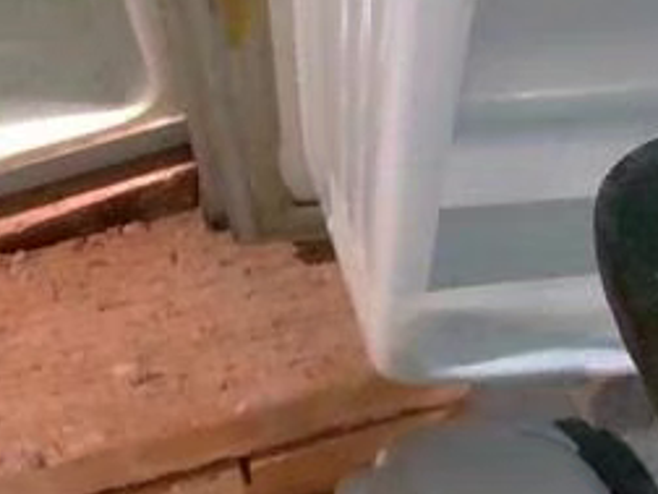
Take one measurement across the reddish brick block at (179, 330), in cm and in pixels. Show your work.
Real span ≈ 9.8 cm
Endpoints: (149, 220), (215, 462)
Apparent span = √((215 - 149)² + (462 - 220)²) = 251 px
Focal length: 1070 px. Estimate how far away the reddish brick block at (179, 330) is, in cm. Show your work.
Distance = focal length × real span / apparent span = 1070 × 9.8 / 251 = 41.8 cm
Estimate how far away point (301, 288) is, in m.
0.404
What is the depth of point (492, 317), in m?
0.244
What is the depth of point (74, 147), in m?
0.401
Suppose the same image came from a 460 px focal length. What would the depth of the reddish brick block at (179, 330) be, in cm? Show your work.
Distance = focal length × real span / apparent span = 460 × 9.8 / 251 = 18.0 cm
